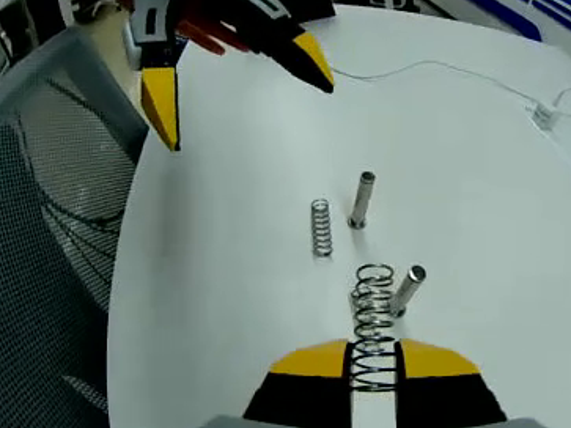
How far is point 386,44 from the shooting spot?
0.56m

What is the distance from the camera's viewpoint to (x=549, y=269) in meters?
0.25

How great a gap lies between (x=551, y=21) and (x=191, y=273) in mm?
2948

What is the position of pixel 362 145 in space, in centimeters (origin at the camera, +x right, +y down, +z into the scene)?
(8.5, -7.7, 35.9)

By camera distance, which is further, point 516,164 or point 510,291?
point 516,164

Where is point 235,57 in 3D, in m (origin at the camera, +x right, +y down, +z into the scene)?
(-0.094, -0.248, 0.496)

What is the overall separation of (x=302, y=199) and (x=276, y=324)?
0.12 metres

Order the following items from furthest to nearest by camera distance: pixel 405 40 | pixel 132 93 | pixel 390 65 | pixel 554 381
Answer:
pixel 132 93 → pixel 405 40 → pixel 390 65 → pixel 554 381

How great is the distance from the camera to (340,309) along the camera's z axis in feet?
0.79

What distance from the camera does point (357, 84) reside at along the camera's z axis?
449 millimetres

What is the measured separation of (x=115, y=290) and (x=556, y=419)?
1.207 ft

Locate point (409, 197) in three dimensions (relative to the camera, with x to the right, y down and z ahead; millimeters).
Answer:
(122, -16, 310)

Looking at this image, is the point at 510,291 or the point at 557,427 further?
the point at 510,291

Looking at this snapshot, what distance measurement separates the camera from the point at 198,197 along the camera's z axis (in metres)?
0.31

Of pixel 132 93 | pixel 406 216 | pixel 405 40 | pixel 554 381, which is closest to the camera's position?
pixel 554 381

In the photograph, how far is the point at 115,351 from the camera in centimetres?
21.5

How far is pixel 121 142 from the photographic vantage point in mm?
355

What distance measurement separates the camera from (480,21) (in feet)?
8.44

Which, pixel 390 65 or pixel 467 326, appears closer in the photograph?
pixel 467 326

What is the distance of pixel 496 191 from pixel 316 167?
0.672 ft

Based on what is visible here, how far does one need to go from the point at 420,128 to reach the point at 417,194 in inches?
4.76

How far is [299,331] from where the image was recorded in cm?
23.0

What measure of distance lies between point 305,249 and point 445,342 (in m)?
0.14
